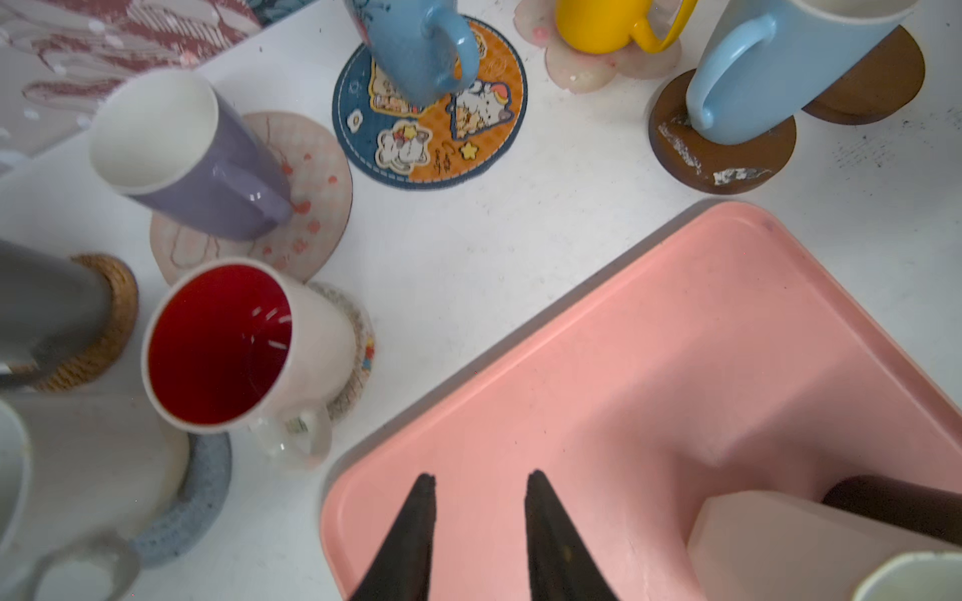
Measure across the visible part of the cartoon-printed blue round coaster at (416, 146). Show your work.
Actual size: about 17.7 cm
Edge pixels: (337, 134), (526, 83)
Size in pixels = sqrt((526 - 337)^2 + (134 - 83)^2) = 196 px
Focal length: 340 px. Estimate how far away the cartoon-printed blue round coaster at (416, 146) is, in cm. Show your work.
Depth = focal length * actual size / size in pixels = 340 * 17.7 / 196 = 30.7 cm
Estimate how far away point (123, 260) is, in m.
0.291
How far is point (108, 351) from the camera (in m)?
0.267
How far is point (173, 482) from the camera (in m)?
0.220
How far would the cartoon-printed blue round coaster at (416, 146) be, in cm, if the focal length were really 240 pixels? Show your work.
Depth = focal length * actual size / size in pixels = 240 * 17.7 / 196 = 21.7 cm
